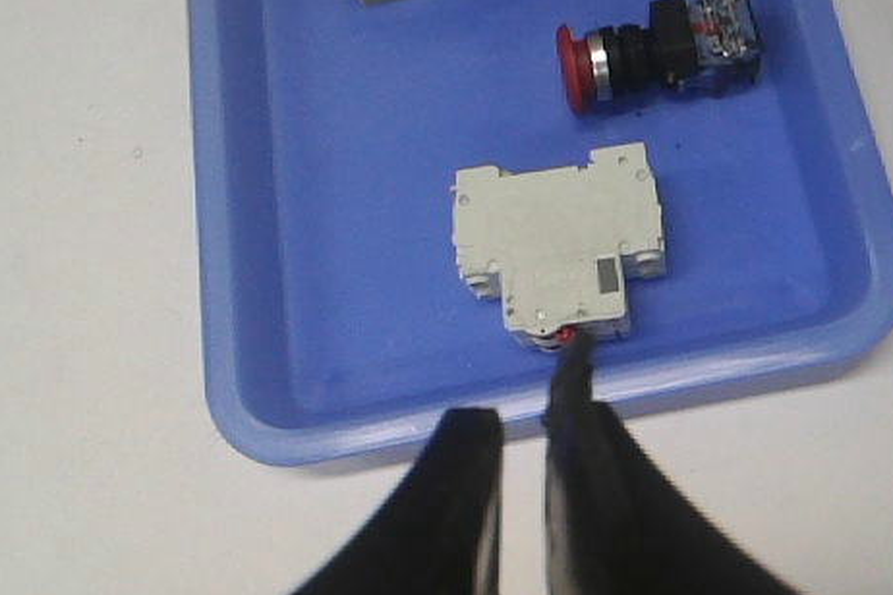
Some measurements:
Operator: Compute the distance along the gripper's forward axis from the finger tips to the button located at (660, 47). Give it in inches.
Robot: 10.4 inches
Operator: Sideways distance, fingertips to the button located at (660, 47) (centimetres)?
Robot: 5.6 centimetres right
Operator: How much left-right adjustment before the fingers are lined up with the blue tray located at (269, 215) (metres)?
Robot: 0.099 metres left
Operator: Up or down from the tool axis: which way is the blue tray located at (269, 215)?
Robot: Down
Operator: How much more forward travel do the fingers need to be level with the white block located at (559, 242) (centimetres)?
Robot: 21.9 centimetres
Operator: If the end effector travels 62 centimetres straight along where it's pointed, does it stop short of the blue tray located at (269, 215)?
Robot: No
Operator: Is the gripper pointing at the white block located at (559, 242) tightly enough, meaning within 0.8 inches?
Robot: No
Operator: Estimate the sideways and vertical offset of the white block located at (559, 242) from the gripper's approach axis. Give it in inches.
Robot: 0.7 inches right and 1.7 inches down
